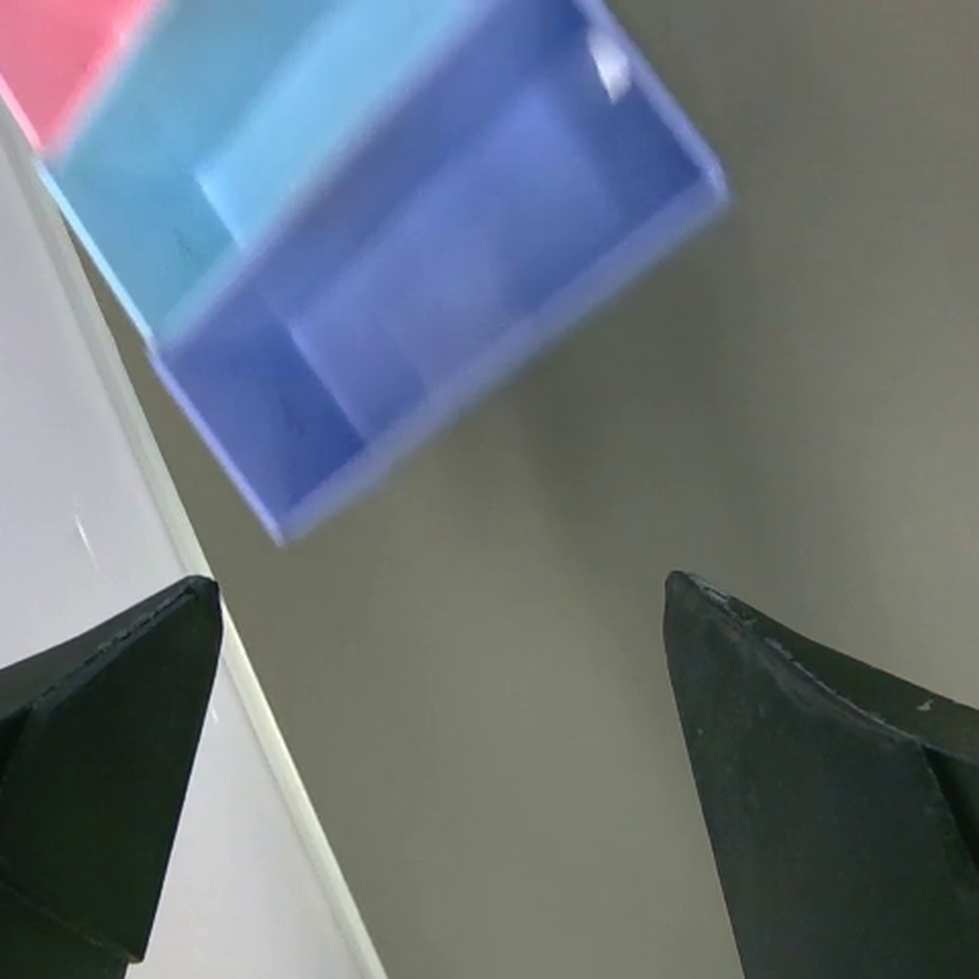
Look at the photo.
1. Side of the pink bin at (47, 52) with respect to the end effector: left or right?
I'd say left.
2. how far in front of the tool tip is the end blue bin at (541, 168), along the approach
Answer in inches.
About 6.7 in along the axis.
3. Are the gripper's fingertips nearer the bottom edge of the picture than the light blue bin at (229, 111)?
Yes.
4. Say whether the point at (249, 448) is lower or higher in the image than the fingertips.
In the image, the point at (249, 448) appears higher than the fingertips.
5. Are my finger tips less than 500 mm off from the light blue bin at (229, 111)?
Yes.
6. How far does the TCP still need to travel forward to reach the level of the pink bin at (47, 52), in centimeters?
The pink bin at (47, 52) is 22.2 cm ahead.
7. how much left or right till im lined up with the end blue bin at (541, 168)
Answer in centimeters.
3.3 cm to the right, approximately.
